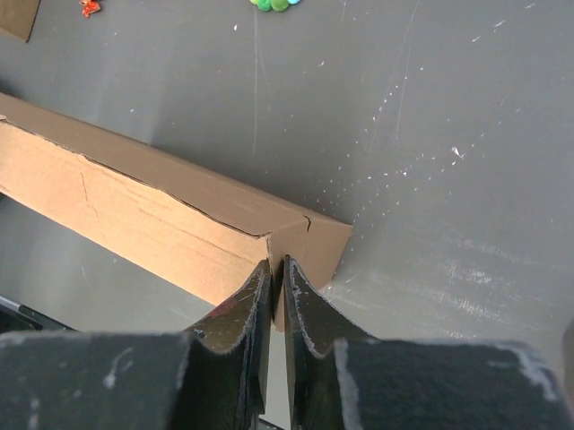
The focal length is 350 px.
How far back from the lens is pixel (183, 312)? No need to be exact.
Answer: 0.40 meters
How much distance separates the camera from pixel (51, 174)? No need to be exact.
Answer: 0.22 meters
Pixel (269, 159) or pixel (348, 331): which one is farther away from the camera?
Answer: pixel (269, 159)
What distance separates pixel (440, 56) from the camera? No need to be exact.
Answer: 0.33 meters
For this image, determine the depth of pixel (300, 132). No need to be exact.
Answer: 0.37 meters
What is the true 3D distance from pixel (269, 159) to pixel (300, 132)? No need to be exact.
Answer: 0.04 meters
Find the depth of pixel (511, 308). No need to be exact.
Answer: 0.30 meters
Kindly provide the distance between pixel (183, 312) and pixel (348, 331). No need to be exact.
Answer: 0.36 meters
